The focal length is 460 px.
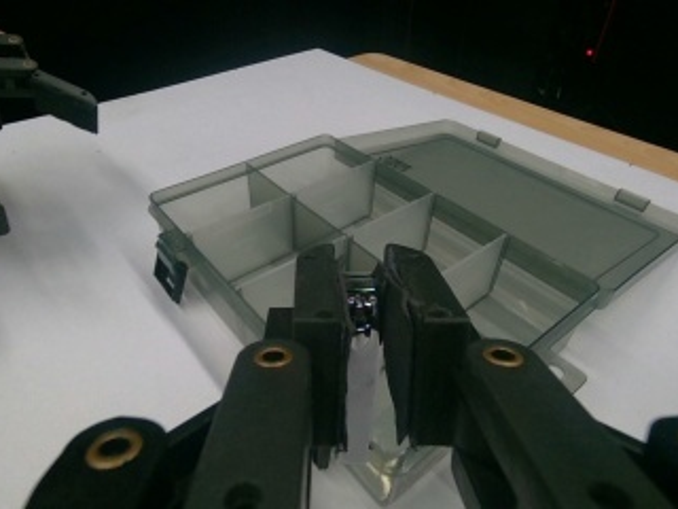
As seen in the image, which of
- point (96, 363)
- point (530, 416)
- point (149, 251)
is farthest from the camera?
point (149, 251)

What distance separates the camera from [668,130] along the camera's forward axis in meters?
1.423

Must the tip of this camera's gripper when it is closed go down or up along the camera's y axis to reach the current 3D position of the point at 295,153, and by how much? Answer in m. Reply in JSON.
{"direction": "up", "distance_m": 0.073}

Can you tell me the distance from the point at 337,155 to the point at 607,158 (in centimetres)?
22.7

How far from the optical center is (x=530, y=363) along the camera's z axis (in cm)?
6.7

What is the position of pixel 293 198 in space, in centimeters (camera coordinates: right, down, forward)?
(-2.5, -3.1, 25.5)

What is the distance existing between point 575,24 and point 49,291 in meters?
1.948

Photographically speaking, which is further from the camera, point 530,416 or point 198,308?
point 198,308

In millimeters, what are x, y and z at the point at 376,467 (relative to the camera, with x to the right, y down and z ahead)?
(12, 72, 155)

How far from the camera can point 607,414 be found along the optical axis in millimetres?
203

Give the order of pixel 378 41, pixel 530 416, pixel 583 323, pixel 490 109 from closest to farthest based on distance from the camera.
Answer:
pixel 530 416 → pixel 583 323 → pixel 490 109 → pixel 378 41

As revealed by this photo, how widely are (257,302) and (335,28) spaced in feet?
3.764

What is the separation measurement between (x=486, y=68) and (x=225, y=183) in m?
1.437

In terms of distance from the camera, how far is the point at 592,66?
1.736 metres

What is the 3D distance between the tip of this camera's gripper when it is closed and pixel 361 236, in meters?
0.127

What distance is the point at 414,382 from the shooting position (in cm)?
7.5

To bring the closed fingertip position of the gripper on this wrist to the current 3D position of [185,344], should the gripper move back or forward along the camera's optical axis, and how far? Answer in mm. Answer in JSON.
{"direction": "forward", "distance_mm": 114}

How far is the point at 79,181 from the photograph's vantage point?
34.3 centimetres

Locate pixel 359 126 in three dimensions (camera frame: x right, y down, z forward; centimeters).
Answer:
(1.8, -11.8, 42.6)

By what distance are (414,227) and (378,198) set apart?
4.6cm

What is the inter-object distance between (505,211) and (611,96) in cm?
169.5

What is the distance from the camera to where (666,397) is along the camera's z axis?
0.211 meters

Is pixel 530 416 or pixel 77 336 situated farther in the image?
pixel 77 336

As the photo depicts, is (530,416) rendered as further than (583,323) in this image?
No

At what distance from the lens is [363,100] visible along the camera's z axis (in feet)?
1.548

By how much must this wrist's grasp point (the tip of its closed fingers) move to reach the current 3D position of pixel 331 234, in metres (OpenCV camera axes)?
(-0.008, -0.017, 0.126)

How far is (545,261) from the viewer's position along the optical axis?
21.8 cm
